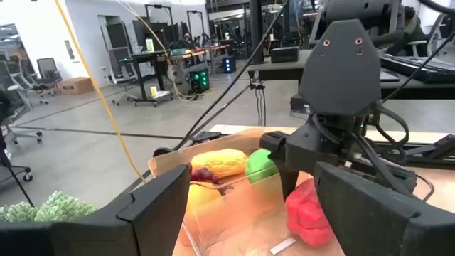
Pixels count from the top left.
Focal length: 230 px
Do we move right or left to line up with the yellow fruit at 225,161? Left.
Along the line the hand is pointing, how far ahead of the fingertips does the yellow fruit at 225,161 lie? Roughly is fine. Around 0.29m.
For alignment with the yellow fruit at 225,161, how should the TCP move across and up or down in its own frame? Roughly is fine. Left by 0.02m / down by 0.15m.
